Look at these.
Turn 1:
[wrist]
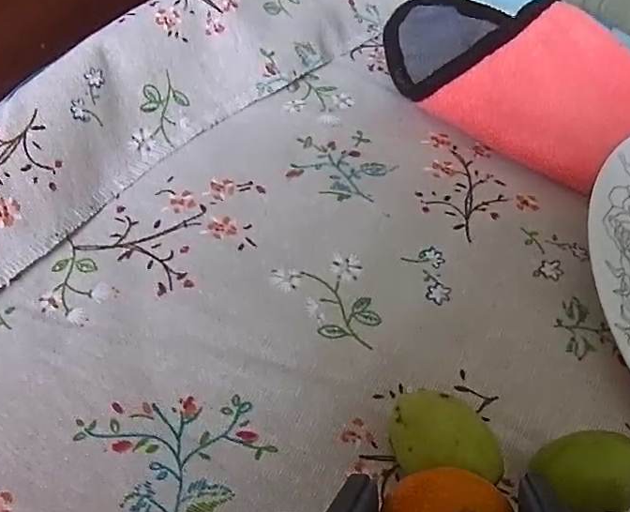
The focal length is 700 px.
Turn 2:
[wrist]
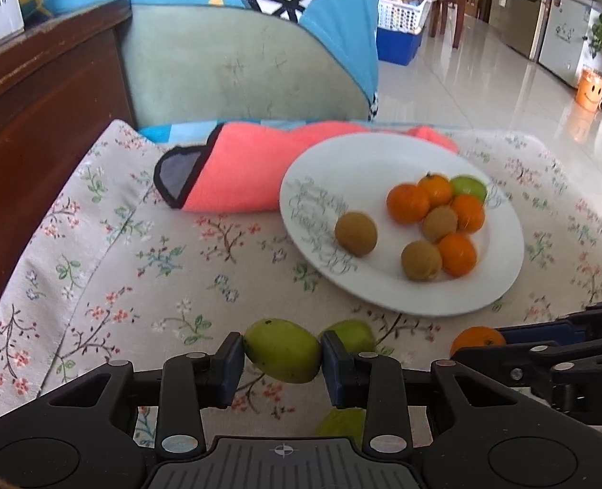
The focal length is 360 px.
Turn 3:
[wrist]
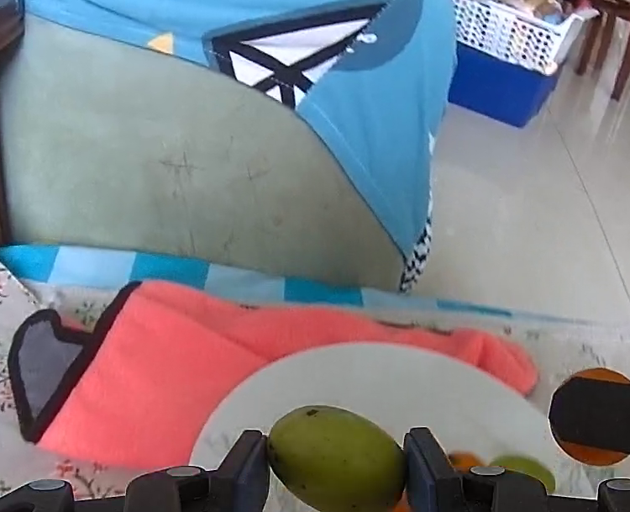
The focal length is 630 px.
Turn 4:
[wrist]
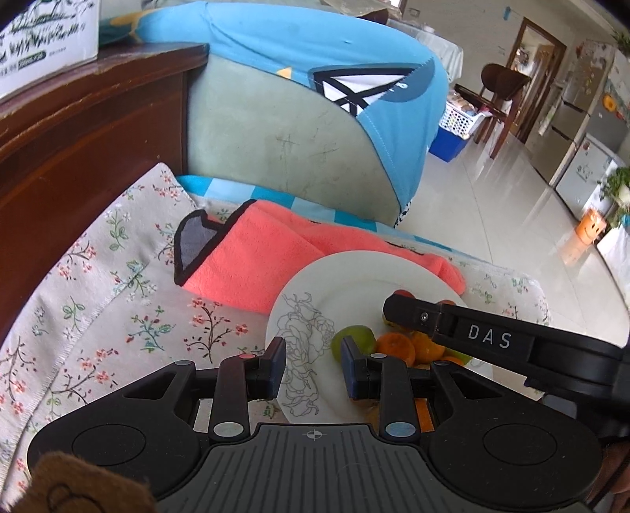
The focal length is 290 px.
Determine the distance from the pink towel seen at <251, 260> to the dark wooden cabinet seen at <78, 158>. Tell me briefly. Roughly 18.8cm.
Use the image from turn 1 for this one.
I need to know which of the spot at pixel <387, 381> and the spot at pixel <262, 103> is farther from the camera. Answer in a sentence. The spot at pixel <262, 103> sits farther back.
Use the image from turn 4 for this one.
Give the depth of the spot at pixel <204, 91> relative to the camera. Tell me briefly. Somewhere near 30.7cm.
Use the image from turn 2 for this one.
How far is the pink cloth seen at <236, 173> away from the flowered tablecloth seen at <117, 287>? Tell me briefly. Somewhere around 13.1cm.
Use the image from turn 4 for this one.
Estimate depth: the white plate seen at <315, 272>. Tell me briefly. Roughly 25.3cm from the viewpoint.
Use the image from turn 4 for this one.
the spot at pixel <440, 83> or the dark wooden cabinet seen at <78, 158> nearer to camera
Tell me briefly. The dark wooden cabinet seen at <78, 158>, it seems.
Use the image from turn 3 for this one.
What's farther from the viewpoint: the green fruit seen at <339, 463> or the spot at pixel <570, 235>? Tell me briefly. The spot at pixel <570, 235>, by depth.
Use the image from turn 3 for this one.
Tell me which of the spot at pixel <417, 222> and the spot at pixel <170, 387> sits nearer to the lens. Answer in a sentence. That would be the spot at pixel <170, 387>.
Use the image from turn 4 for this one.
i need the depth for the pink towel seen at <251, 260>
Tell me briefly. 24.4cm.
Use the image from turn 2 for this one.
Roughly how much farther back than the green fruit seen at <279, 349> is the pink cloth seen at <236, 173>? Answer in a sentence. The pink cloth seen at <236, 173> is 15.4cm farther back.
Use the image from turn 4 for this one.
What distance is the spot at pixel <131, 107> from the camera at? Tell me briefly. About 21.6cm from the camera.
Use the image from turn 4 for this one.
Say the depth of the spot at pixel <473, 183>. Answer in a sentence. The spot at pixel <473, 183> sits about 143.2cm away.
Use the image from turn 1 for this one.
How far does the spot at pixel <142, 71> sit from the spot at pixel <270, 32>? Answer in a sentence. I'd say 6.4cm.
